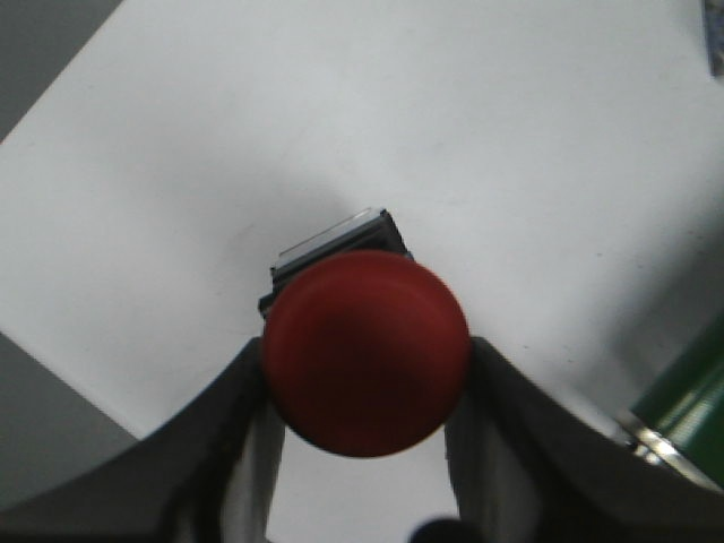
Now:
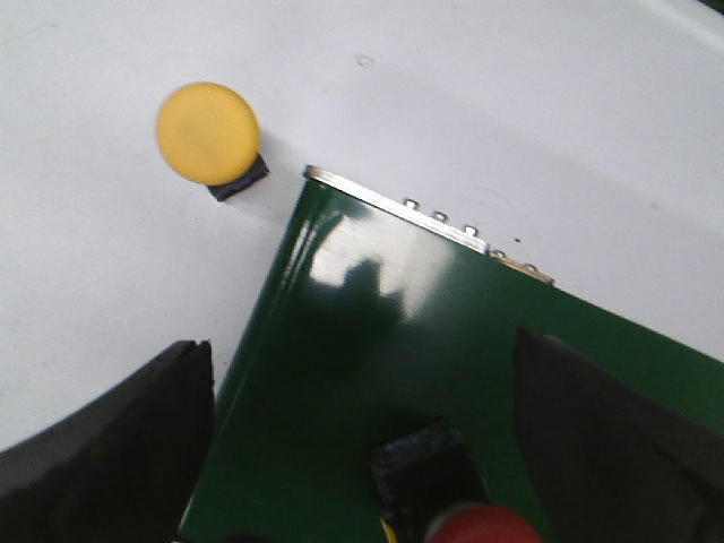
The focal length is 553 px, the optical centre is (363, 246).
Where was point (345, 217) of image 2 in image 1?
out of view
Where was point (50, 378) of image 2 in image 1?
[455, 222]
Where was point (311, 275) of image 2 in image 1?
out of view
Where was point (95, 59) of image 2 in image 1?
out of view
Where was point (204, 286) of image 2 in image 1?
[654, 172]
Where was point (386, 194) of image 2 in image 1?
out of view
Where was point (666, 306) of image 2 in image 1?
out of view
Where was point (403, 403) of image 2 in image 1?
out of view
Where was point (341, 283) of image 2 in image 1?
out of view
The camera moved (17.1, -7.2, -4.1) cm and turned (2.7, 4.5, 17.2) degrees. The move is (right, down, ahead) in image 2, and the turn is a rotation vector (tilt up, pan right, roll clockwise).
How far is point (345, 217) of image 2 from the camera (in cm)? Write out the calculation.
Match in image 1: out of view, so can't triangulate
Estimated depth ≈ 22.4 cm
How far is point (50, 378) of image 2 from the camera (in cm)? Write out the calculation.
Match in image 1: (455, 222)
Lens distortion: small
Without the rotation = (455, 222) rotated by (-2.7, -4.5, -17.2) degrees = (404, 228)
Shift in x = 404 - 50 = 354 px
Pixels from centre = 404 - 363 = 41 px
Depth = (focal length * move right - pixels from centre * move ahead) / shift = (553 * 17.1 - 41 * (-4.1)) / 354 = (9456.3 - (-168.1)) / 354 = 9624.4 / 354 = 27.2 cm
